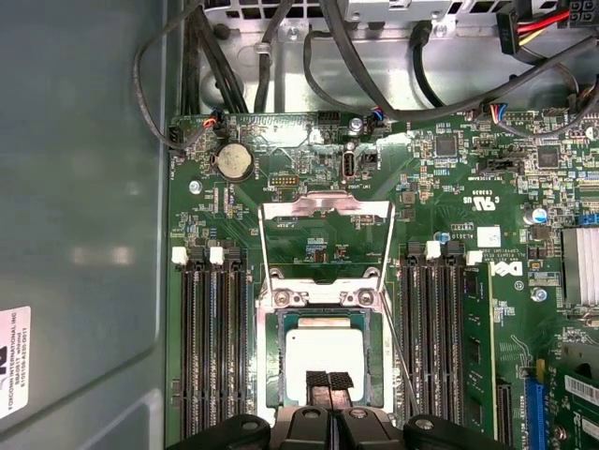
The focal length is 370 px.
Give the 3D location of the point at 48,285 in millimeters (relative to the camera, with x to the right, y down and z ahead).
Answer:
(-84, 18, 122)

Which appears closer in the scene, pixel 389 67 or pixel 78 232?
pixel 78 232

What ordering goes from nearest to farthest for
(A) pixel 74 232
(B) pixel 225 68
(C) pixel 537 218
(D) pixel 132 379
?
(A) pixel 74 232, (D) pixel 132 379, (C) pixel 537 218, (B) pixel 225 68

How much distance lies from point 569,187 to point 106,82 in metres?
0.246

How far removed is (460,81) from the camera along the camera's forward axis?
0.230 m

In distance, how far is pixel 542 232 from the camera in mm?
205

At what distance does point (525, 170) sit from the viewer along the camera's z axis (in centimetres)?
21.1

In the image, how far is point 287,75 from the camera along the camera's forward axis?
0.236 m

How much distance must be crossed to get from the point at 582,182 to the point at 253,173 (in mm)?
190

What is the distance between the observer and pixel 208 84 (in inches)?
9.38

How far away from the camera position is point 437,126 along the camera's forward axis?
0.216 meters

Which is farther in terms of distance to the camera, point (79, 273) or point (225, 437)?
point (79, 273)

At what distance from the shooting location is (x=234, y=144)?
21.3cm

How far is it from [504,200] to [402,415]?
0.134m

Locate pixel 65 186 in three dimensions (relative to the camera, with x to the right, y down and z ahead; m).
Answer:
(-0.083, -0.016, 0.130)

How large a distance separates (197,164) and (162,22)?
0.086m

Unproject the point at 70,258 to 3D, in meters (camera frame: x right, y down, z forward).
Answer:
(-0.083, 0.010, 0.133)

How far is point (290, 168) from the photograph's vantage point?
0.217 m

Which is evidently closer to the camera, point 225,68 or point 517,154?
point 517,154

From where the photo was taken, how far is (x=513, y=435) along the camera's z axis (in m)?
0.198

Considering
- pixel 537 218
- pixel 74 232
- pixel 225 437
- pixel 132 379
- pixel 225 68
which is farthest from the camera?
pixel 225 68

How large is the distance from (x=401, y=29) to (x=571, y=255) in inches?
6.52

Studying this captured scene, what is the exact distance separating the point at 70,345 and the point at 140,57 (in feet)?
0.452
